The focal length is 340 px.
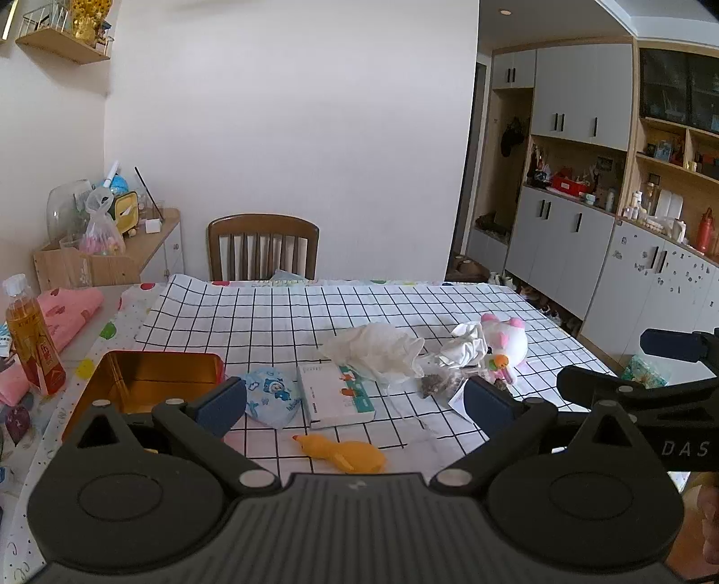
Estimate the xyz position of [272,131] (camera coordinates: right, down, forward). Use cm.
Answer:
(-33.4, -67.4, 120.4)

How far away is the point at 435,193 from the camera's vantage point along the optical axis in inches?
60.14

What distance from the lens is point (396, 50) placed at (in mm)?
1162

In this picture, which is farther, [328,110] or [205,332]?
[328,110]

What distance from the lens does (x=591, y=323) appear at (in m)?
1.97

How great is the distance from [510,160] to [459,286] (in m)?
2.74

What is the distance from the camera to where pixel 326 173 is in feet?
4.42

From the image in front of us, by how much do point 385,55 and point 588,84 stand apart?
5.618 ft

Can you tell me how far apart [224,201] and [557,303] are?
2388mm

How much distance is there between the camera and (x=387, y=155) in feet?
4.52

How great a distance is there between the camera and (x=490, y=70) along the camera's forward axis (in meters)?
2.59

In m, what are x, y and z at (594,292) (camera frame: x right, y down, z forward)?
(1.670, -0.054, 1.933)

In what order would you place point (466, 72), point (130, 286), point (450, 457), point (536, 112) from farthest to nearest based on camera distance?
point (536, 112) > point (466, 72) > point (130, 286) > point (450, 457)

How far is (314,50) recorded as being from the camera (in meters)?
1.08

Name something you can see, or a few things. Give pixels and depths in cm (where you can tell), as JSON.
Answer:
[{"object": "wooden chair", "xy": [263, 247], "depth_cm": 135.3}, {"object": "crumpled white cloth", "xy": [375, 351], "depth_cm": 48.3}, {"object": "white booklet", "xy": [335, 395], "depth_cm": 43.8}, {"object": "white rag", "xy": [465, 344], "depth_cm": 50.6}, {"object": "juice bottle", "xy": [29, 335]}, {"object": "blue printed pouch", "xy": [272, 395], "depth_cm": 43.8}]

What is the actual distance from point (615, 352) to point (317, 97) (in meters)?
2.31

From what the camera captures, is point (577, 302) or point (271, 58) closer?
point (271, 58)

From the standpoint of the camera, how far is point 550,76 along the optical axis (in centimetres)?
194.4
